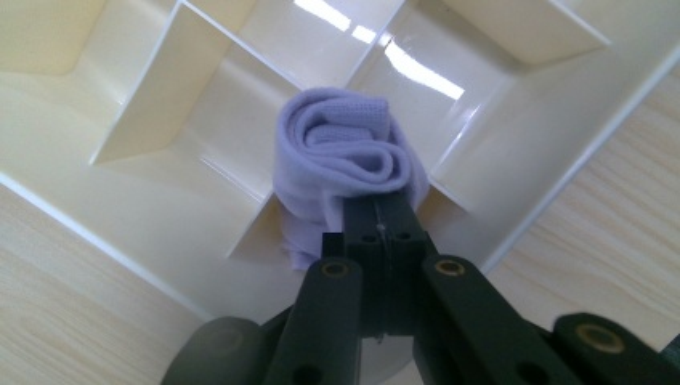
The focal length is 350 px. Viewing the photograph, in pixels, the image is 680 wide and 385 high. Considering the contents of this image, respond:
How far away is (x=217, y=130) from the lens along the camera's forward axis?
163 millimetres

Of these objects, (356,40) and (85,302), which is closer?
(356,40)

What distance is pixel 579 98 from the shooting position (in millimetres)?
99

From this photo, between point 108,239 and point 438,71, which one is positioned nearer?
point 108,239

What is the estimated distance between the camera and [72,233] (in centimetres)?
18.2

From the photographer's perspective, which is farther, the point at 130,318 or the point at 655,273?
the point at 130,318

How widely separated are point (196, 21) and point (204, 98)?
0.045 m

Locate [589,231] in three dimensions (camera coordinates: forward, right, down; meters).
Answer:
(0.161, 0.117, 0.018)

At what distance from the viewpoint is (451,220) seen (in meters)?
0.107

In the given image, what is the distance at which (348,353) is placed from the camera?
5.1 cm

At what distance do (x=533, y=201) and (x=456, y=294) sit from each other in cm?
4.1

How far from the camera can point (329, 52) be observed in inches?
5.98

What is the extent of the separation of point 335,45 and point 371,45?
0.016 m

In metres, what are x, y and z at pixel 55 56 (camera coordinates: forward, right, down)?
(0.149, -0.122, -0.059)

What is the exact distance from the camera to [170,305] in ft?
0.613

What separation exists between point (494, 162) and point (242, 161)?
0.359 feet

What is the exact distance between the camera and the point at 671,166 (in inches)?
6.01
